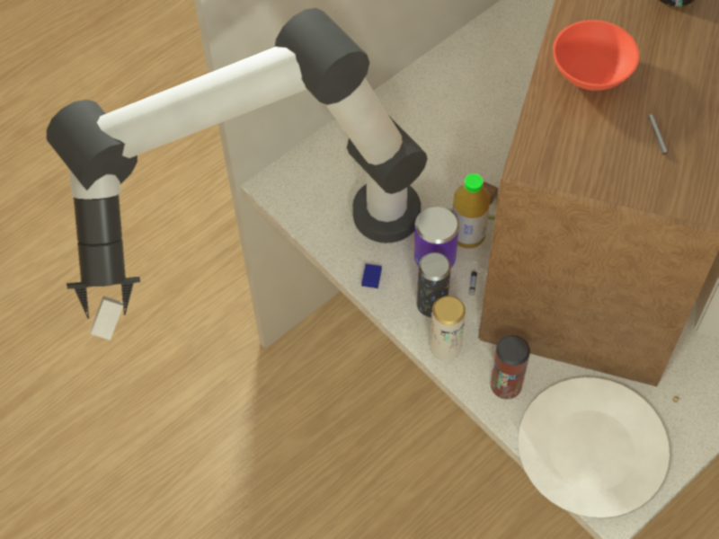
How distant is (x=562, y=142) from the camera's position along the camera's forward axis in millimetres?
1690

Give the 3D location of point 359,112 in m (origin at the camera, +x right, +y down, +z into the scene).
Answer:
(-0.001, -0.233, 1.814)

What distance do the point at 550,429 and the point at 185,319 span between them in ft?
3.679

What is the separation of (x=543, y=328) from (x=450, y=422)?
30.14 inches

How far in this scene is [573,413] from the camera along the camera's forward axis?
78.15 inches

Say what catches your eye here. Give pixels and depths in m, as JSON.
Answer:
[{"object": "can", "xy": [447, 327], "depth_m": 1.938}, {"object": "block", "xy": [371, 276], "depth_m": 2.112}]

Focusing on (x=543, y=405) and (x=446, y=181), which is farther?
(x=446, y=181)

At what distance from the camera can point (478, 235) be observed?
2.125 meters

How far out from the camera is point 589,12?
1811 millimetres

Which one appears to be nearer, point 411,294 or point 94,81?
point 411,294

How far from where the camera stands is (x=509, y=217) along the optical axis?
5.662 ft

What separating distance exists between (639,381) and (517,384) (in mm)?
216

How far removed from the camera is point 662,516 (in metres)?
2.564

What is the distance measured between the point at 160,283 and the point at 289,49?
4.228 ft

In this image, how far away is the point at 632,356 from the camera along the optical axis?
1950mm

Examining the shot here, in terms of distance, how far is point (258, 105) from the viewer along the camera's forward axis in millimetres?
1720

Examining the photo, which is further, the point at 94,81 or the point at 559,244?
the point at 94,81

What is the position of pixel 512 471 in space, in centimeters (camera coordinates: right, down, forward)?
(32.9, 43.4, 262.1)
